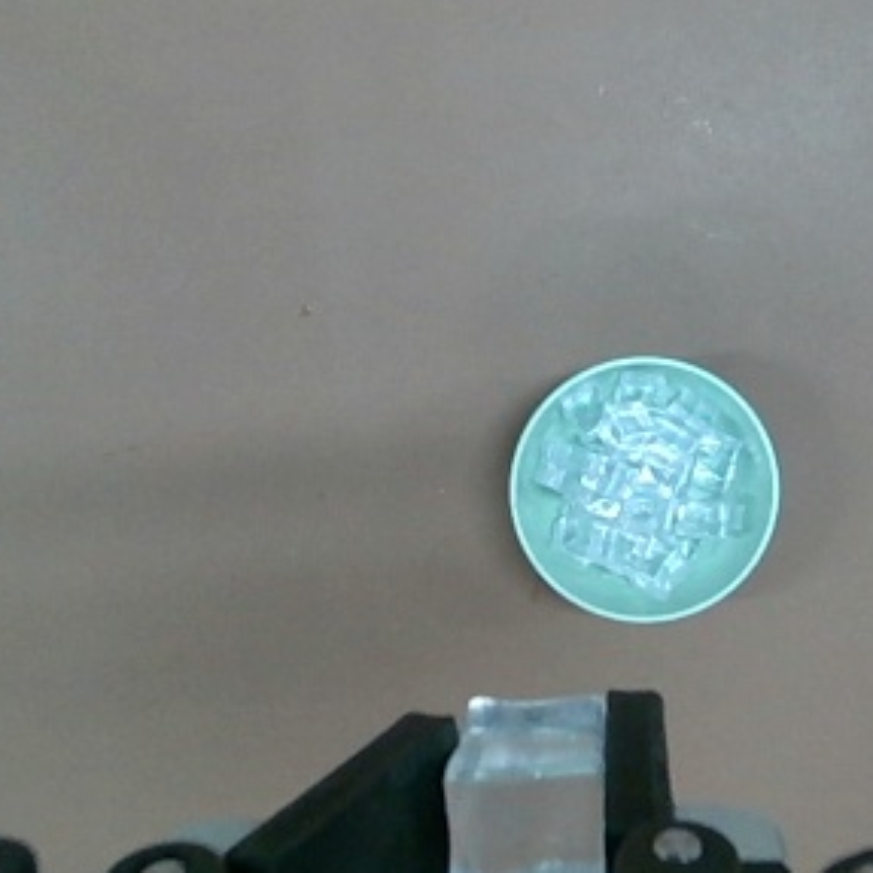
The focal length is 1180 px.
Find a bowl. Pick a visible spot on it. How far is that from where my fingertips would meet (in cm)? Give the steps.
Where the fingertips would meet: at (519, 755), depth ≈ 16.4 cm
Bowl: at (536, 509), depth ≈ 59.5 cm
Forward = object depth − fingertip depth = 59.5 − 16.4 = 43.1 cm
Right of the fingertips ≈ -1.9 cm
Down from the fingertips ≈ 3.2 cm
Straight-line distance = √(forward² + right² + down²) = √(43.1² + (-1.9)² + 3.2²) = 43.3 cm
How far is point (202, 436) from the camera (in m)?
0.639
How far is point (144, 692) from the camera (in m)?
0.651
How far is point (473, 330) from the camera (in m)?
0.635
